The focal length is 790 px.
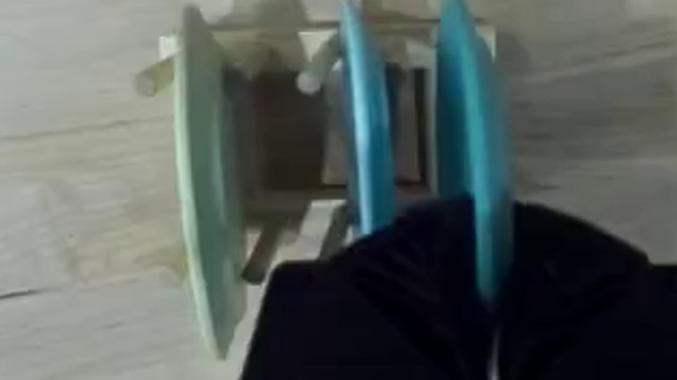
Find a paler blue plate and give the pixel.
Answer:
(362, 110)

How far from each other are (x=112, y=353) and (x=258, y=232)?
89 millimetres

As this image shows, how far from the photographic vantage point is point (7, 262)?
360 mm

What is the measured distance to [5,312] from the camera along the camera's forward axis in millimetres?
368

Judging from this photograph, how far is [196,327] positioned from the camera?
361 mm

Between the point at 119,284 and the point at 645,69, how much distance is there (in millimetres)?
240

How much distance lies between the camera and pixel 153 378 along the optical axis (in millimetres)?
371

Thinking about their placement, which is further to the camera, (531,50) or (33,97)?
(33,97)

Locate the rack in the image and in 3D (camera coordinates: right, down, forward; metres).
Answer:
(293, 140), at (-0.017, -0.020, 0.326)

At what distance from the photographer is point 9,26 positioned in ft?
1.081

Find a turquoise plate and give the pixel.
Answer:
[465, 110]

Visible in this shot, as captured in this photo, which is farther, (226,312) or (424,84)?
(424,84)

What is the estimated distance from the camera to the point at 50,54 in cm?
33.1

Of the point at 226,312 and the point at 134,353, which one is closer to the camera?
the point at 226,312

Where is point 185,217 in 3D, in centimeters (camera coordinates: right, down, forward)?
(-4.0, 0.7, 22.4)

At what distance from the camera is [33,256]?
1.175ft

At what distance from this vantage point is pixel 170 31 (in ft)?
1.057

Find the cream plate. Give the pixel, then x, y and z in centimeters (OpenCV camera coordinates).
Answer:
[207,196], at (-3.5, 0.2, 22.6)

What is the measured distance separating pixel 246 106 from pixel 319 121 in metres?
0.029

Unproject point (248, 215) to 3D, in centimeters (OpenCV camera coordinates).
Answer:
(-3.5, 1.0, 32.9)

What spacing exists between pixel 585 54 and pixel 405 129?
8.0 cm
